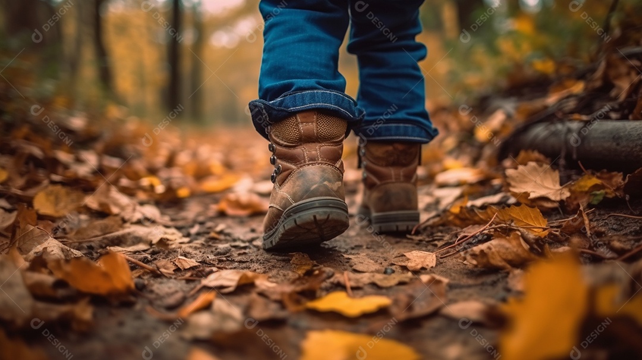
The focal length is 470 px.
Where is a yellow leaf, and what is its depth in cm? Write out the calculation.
Pixel: (348, 304)
Edge pixels: (305, 304), (390, 303)
Apparent span = sqrt((390 - 305)^2 + (304 - 303)^2) = 85 px
Physical span: about 6.2 cm
Depth = focal length * physical span / apparent span = 470 * 6.2 / 85 = 34.3 cm
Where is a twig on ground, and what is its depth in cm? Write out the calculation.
Pixel: (470, 235)
Edge pixels: (435, 253), (496, 216)
Apparent span = sqrt((496 - 435)^2 + (253 - 216)^2) = 71 px
Physical span: about 6.9 cm
Depth = focal length * physical span / apparent span = 470 * 6.9 / 71 = 45.7 cm
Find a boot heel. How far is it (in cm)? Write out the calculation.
Pixel: (308, 224)
Edge pixels: (263, 243), (347, 208)
Apparent span = sqrt((347 - 263)^2 + (243 - 208)^2) = 91 px
Physical span: about 8.8 cm
Depth = focal length * physical span / apparent span = 470 * 8.8 / 91 = 45.5 cm
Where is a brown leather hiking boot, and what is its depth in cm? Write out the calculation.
Pixel: (305, 181)
Edge pixels: (299, 247), (313, 110)
Apparent span = sqrt((313 - 299)^2 + (247 - 110)^2) = 138 px
Physical span: about 13.8 cm
Depth = focal length * physical span / apparent span = 470 * 13.8 / 138 = 47.0 cm
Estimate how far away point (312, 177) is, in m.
0.467
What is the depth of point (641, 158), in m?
0.493
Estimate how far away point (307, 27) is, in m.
0.481
